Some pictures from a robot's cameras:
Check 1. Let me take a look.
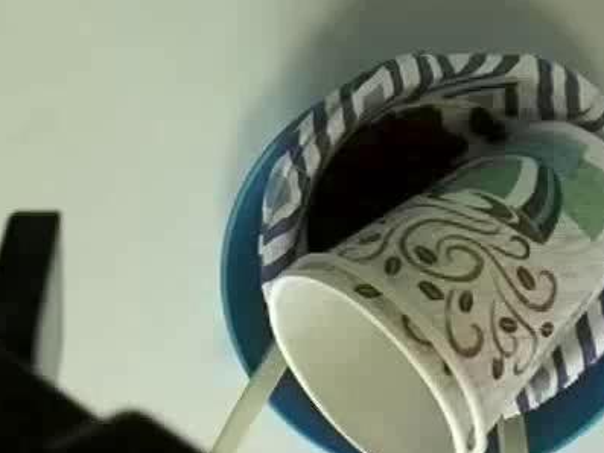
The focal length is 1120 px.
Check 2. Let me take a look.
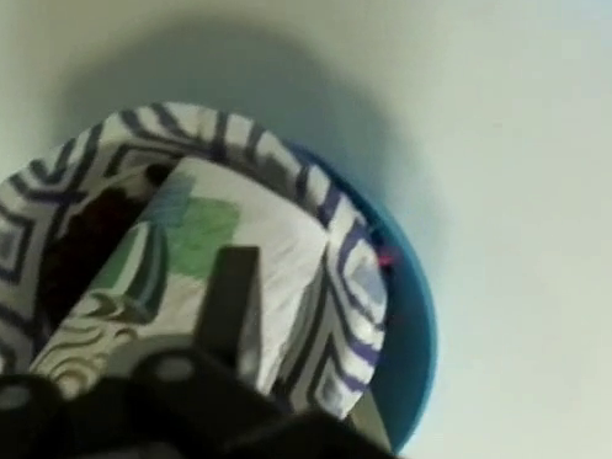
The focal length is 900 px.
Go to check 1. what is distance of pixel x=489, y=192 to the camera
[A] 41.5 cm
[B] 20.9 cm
A
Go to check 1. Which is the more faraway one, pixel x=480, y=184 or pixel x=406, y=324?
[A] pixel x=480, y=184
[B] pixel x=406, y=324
A
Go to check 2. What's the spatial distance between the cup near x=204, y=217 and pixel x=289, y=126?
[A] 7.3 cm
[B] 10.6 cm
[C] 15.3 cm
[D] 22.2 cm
B
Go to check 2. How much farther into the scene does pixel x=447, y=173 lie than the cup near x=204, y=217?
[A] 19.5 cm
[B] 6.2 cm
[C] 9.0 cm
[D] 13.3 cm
C
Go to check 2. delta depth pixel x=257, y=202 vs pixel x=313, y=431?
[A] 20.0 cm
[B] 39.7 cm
A
